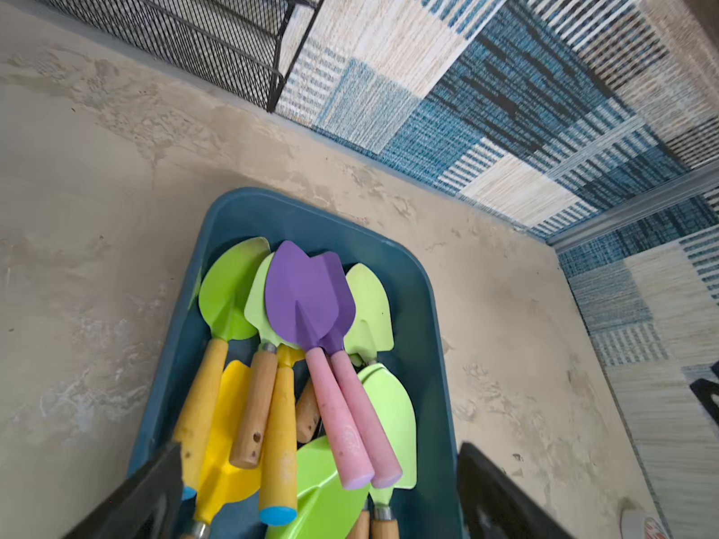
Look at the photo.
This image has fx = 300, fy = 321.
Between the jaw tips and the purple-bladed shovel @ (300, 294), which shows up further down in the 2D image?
The jaw tips.
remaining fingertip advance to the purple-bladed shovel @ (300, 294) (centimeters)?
About 19.6 centimeters.
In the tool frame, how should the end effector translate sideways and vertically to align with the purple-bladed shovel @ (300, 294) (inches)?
Left 1.0 inches / down 3.1 inches.
